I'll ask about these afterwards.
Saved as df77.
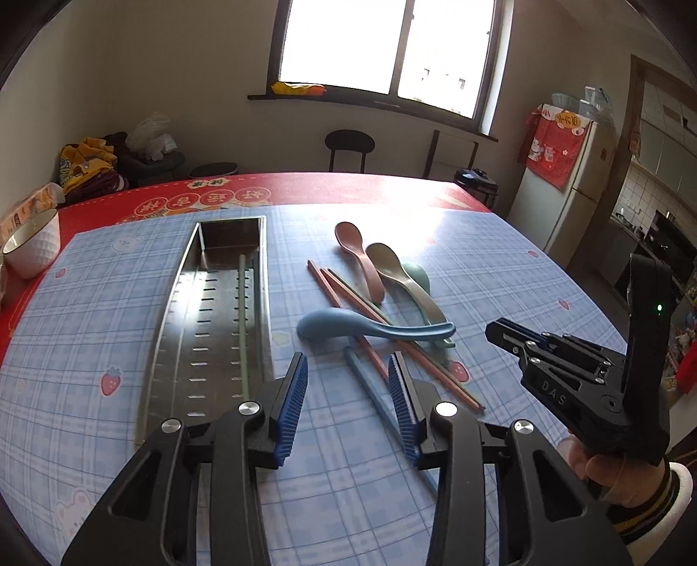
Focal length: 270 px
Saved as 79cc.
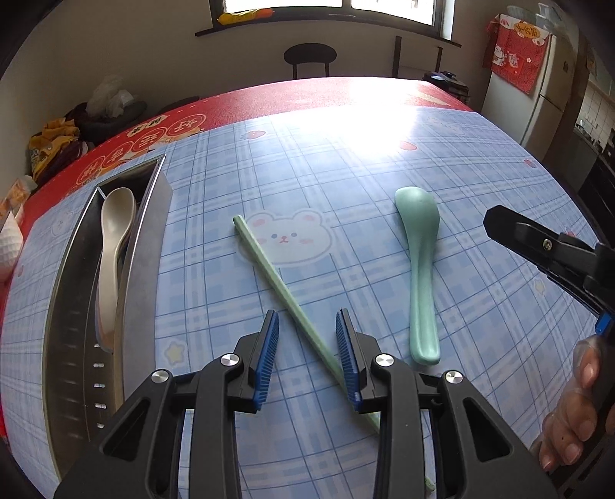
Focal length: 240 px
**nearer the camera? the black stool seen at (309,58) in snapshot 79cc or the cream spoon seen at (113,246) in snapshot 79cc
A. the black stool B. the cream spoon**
B.

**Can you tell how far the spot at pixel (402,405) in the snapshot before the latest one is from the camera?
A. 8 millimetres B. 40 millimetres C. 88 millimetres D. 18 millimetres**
C.

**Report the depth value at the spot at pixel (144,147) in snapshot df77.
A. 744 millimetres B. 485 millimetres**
A.

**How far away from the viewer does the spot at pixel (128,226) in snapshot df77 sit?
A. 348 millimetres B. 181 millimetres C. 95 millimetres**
A.

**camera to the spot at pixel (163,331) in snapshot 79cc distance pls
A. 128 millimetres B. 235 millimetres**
A.

